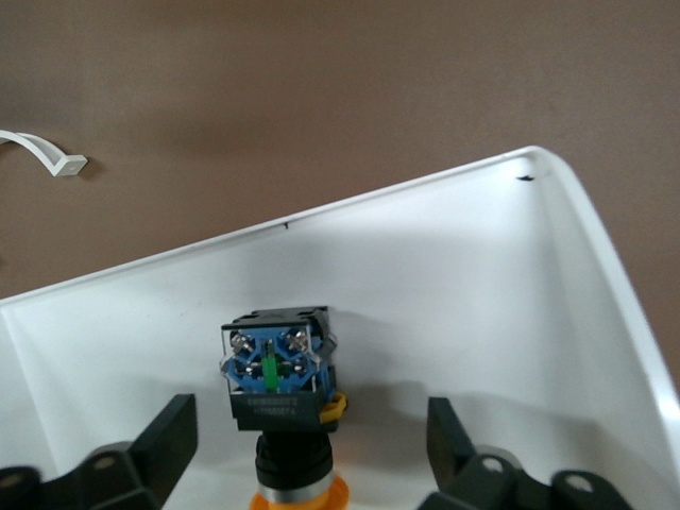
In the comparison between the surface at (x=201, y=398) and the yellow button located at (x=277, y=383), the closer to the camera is the yellow button located at (x=277, y=383).
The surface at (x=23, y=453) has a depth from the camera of 20.7 cm.
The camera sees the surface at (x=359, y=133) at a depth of 36.1 cm.
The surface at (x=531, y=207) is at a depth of 14.8 cm.
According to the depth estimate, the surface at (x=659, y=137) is 31.8 cm from the camera.
